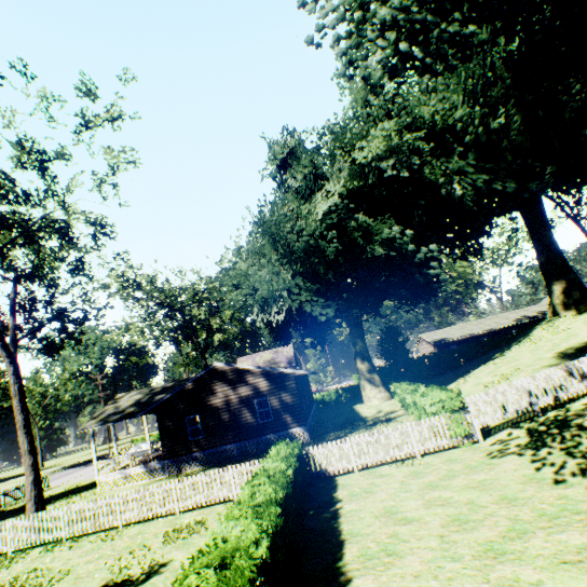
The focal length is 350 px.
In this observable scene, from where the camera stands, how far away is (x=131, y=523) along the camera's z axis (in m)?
14.0

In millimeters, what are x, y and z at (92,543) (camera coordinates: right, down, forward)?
(-7825, 9729, 12725)

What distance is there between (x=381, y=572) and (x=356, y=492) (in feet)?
15.8

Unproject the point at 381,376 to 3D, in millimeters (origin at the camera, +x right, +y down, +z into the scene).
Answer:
(12068, 11513, 47066)

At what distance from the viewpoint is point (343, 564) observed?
23.6 ft

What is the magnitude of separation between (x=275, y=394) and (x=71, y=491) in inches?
758

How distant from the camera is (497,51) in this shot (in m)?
20.9

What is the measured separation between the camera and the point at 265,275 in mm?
29791

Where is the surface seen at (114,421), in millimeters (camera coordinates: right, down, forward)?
(-12509, 9008, 23472)

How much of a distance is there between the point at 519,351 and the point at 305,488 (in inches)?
829

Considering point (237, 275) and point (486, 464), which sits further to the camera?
point (237, 275)

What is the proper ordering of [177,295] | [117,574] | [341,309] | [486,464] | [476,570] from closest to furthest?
[476,570], [117,574], [486,464], [341,309], [177,295]

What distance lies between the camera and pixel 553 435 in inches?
464

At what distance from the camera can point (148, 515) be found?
47.8 feet

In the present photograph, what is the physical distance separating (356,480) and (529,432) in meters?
6.75

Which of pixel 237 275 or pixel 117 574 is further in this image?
pixel 237 275

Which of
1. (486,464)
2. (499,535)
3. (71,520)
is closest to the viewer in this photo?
(499,535)

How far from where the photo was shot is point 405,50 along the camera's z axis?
777 centimetres

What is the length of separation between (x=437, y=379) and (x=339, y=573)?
37.0m

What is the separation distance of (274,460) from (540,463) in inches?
316

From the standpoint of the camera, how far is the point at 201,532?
36.4 ft

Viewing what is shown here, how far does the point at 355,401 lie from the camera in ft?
135

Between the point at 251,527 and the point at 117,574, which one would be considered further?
the point at 117,574
